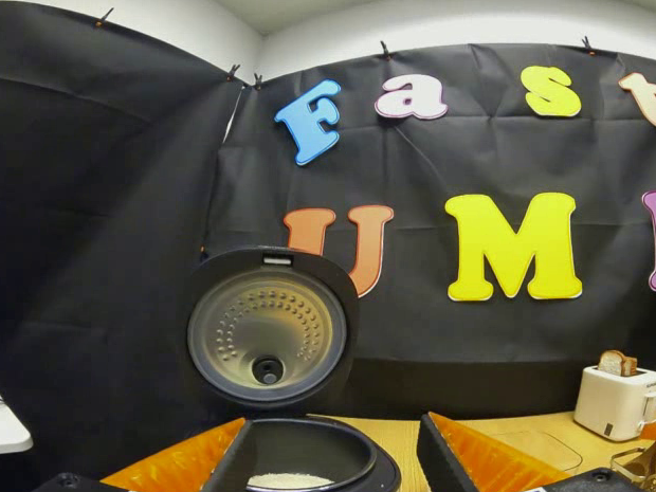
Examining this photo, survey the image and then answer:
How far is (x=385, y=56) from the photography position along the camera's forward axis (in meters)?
0.983

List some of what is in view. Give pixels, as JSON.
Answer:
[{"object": "wire chopstick holder", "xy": [639, 468]}]

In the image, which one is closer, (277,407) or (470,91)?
(277,407)

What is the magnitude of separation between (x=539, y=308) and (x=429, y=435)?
691mm

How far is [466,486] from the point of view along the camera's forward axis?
0.071 m

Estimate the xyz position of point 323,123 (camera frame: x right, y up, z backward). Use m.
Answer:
(-0.018, 0.447, -1.013)

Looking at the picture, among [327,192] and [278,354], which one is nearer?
[278,354]

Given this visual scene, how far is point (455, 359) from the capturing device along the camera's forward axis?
0.701 m

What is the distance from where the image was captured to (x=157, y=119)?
90.3 centimetres

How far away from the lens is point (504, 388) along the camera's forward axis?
642 mm

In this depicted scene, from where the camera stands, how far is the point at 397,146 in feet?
2.945

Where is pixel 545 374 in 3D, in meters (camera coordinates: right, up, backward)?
(0.504, -0.323, -0.607)

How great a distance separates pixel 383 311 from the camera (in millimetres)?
800

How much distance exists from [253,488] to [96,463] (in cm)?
83.7

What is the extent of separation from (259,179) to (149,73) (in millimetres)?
577

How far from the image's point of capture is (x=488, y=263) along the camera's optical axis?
72.0 centimetres

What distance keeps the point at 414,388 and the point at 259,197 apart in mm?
765

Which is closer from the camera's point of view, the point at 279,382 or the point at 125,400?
the point at 279,382
